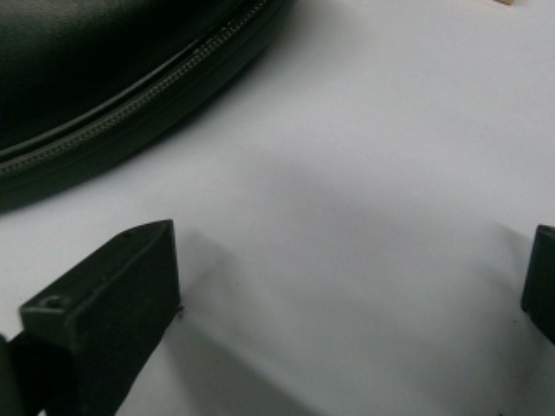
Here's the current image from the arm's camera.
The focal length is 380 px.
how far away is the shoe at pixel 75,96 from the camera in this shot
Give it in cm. Around 10 cm.
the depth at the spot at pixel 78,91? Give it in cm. Its depth is about 10 cm.
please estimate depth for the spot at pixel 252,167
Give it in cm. The spot at pixel 252,167 sits about 12 cm away.
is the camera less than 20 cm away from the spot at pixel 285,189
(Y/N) Y.
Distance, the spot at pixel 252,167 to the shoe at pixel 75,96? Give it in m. Looks like 0.05 m.
